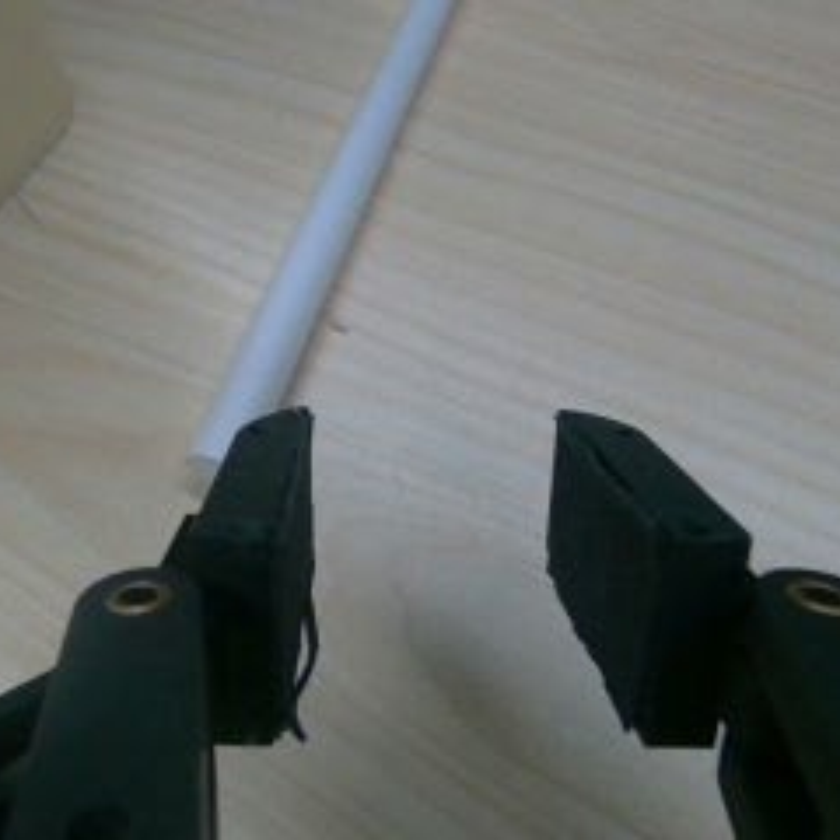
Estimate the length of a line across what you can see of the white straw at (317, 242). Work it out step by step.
Physical size ~ 1.3 cm
Edges: (294, 232), (345, 254)
Size in pixels = sqrt((345 - 294)**2 + (254 - 232)**2) = 56 px
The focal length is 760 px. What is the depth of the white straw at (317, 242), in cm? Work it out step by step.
Distance from the camera = focal length * physical size / size in pixels = 760 * 1.3 / 56 = 17.6 cm
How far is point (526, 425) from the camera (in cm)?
15.3
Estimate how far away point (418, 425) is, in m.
0.154
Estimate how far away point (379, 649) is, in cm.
13.3
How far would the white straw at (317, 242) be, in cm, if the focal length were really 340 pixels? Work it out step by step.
Distance from the camera = focal length * physical size / size in pixels = 340 * 1.3 / 56 = 7.9 cm
